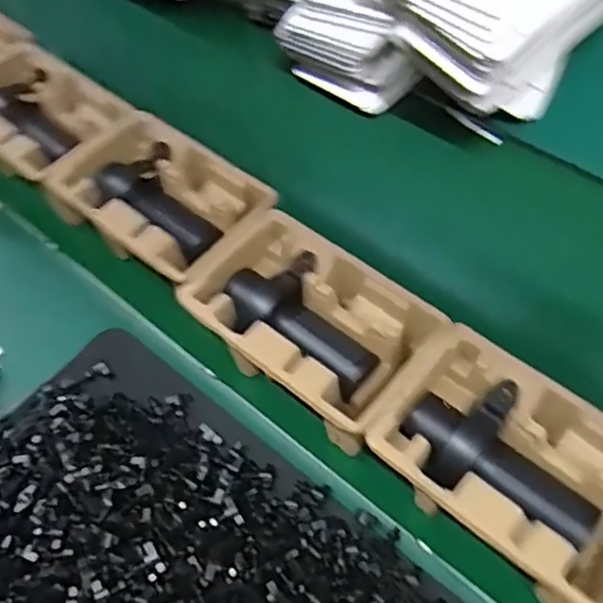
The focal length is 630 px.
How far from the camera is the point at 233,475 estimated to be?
590 millimetres

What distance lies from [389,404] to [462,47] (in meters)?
0.516

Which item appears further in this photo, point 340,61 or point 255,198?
point 340,61

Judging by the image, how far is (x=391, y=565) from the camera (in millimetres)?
551

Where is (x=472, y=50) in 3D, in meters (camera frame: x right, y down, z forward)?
(0.221, -0.325, 0.810)

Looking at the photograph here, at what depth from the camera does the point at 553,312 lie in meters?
0.983

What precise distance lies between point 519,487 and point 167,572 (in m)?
0.296

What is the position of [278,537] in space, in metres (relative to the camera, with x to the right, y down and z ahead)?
(-0.020, 0.208, 0.551)

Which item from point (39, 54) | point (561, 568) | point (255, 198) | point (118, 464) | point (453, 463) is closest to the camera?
point (561, 568)

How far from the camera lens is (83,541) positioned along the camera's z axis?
20.86 inches

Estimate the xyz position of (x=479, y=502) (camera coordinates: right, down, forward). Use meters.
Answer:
(0.140, 0.159, 0.494)

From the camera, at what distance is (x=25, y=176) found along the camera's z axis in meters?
0.706

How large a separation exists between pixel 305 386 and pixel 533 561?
0.732 feet

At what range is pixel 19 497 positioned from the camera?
0.570 metres

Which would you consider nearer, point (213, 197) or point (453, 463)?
point (453, 463)

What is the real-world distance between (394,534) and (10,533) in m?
0.345

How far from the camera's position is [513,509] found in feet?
1.597

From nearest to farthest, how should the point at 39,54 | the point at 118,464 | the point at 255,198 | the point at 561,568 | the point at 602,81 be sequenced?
the point at 561,568, the point at 118,464, the point at 255,198, the point at 39,54, the point at 602,81

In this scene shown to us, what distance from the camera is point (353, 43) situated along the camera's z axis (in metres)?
0.883

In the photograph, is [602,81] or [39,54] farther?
[602,81]

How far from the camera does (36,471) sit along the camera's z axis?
1.917 feet

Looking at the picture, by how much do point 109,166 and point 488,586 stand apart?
1.980ft

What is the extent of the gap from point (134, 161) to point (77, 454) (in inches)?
13.45
